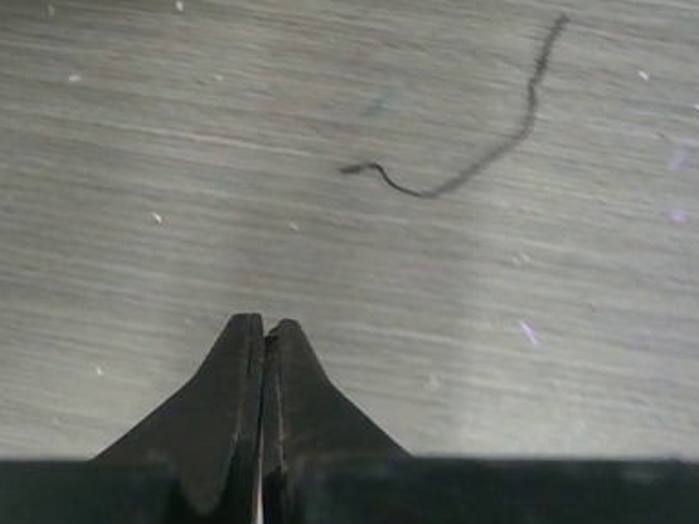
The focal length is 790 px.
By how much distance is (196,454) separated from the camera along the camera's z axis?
8.1cm

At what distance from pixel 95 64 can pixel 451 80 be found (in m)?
0.117

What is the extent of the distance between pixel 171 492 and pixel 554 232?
23.1cm

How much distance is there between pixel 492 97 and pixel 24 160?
0.154 m

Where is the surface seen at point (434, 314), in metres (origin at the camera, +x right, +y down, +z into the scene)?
(0.026, 0.017, 0.254)

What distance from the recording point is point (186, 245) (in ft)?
0.822

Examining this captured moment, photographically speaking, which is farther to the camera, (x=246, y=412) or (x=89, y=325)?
(x=89, y=325)

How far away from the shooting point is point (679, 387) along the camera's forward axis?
25.8 centimetres

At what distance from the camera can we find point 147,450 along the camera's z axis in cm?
8.2

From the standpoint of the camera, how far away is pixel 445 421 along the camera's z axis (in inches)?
9.97

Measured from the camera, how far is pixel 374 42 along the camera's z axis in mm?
256

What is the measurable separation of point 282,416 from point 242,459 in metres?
0.013

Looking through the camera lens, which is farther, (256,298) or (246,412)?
(256,298)

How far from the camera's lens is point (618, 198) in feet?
0.848

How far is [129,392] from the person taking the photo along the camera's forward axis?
0.813 ft

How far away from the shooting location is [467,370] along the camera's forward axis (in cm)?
25.4

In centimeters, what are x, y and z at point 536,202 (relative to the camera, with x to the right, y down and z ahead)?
(5.9, -1.9, 25.7)

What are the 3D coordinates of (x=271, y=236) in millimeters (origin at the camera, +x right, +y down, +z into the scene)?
(-26, -8, 252)

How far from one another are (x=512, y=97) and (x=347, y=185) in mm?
61
